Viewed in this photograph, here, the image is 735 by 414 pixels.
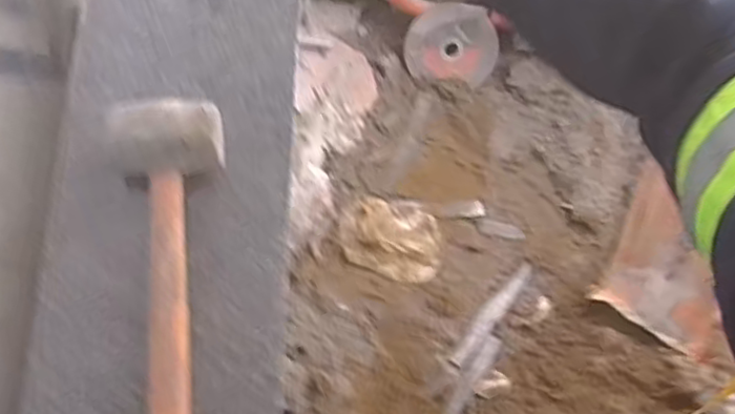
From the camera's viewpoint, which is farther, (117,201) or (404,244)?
(404,244)

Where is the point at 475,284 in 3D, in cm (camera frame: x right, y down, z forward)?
(11.6, 8.4, 79.2)

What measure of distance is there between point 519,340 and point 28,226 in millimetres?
615

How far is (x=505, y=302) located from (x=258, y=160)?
1.088ft

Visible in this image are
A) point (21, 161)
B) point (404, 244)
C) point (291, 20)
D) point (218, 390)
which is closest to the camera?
point (218, 390)

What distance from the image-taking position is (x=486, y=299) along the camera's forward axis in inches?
31.14

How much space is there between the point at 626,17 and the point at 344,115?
476mm

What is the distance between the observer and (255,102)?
0.653m

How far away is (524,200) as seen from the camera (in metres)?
0.816

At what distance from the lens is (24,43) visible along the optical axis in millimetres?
885

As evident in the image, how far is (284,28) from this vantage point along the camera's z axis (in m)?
0.667

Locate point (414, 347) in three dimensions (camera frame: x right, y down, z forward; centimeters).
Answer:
(4.8, 14.9, 76.3)

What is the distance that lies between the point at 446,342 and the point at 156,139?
1.271 ft

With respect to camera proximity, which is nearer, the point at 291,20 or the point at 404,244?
the point at 291,20

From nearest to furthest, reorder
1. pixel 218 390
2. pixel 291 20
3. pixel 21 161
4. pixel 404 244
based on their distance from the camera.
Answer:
pixel 218 390, pixel 291 20, pixel 404 244, pixel 21 161

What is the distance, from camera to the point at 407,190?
804 mm

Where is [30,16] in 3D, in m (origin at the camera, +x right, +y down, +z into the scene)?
(-0.459, -0.260, 0.906)

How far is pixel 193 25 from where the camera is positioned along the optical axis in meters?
0.657

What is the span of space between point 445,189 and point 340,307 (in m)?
0.182

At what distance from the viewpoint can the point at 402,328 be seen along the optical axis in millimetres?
767

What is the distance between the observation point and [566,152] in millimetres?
820

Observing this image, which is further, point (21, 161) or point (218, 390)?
point (21, 161)

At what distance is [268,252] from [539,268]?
33.7cm
